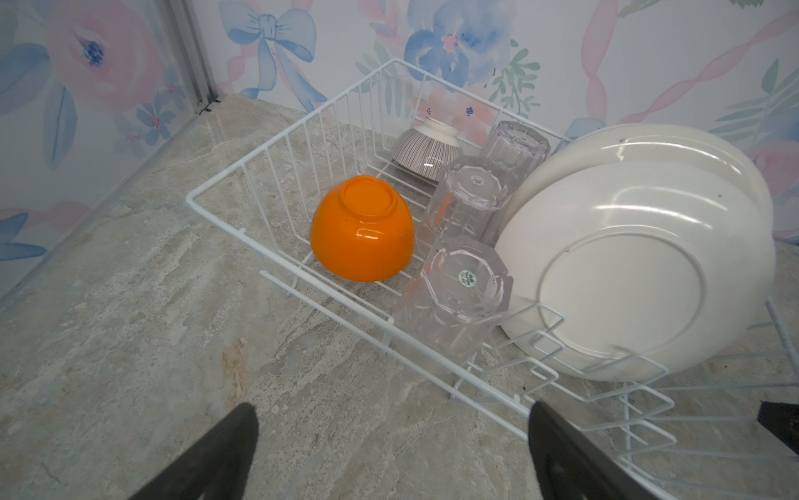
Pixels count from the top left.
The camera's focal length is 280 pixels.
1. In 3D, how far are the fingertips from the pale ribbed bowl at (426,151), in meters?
About 0.322 m straight-line.
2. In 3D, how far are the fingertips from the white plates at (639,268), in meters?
About 0.230 m straight-line.
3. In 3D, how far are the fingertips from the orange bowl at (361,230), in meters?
About 0.187 m straight-line.
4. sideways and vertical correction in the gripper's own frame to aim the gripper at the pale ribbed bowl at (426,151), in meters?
Go 0.047 m to the right and 0.040 m up.
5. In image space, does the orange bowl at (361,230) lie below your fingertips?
No.
